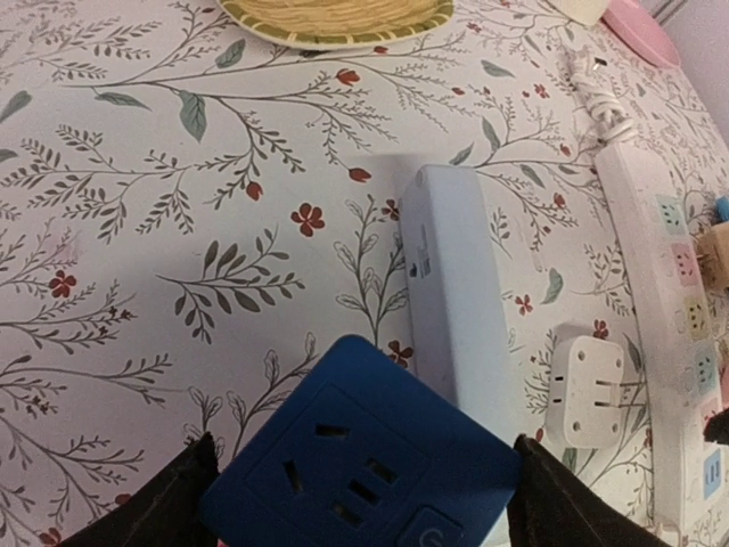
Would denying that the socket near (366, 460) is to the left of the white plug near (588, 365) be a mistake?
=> yes
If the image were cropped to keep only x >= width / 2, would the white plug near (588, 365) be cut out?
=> no
